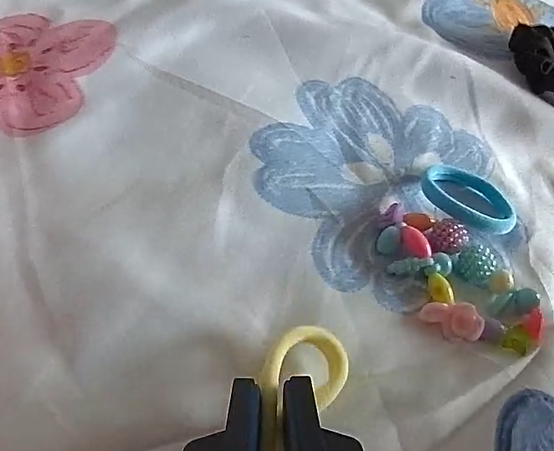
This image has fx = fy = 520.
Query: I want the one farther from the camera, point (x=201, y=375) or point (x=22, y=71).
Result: point (x=22, y=71)
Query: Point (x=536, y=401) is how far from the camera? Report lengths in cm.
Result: 14.6 cm
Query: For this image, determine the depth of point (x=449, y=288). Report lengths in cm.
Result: 16.6 cm
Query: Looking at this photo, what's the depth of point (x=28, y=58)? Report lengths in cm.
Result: 19.8 cm
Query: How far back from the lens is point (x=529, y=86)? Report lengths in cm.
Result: 25.4 cm
